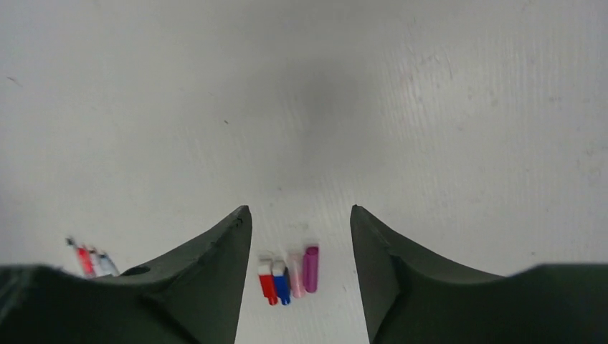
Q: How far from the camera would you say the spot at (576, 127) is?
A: 213 millimetres
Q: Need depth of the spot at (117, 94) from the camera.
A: 251 millimetres
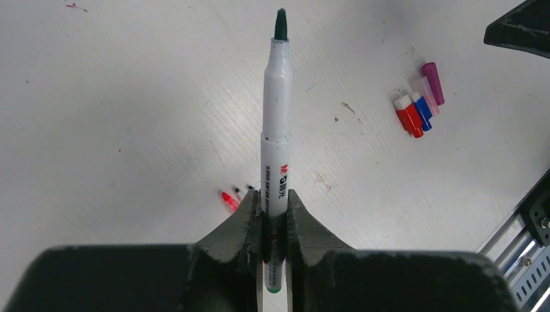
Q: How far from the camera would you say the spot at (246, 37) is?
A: 211 millimetres
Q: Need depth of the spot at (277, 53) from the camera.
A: 79 millimetres
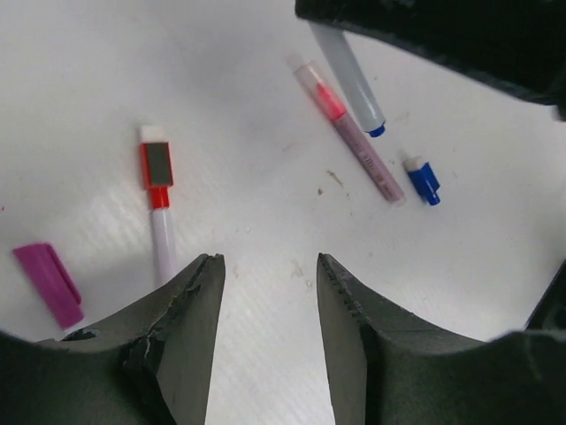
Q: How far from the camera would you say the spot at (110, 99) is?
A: 192 millimetres
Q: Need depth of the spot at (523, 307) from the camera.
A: 370 millimetres
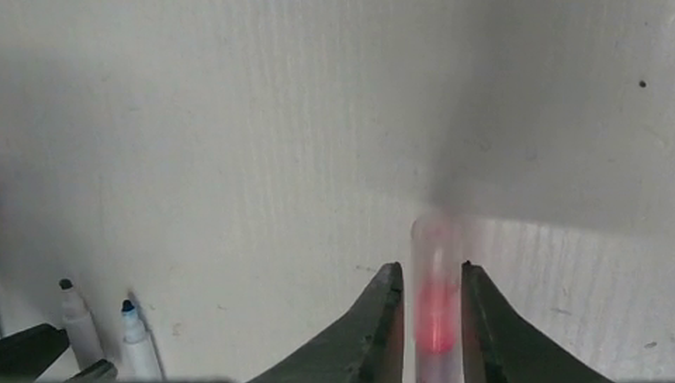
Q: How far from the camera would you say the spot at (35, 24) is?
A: 195 millimetres
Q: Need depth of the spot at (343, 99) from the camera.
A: 165 millimetres
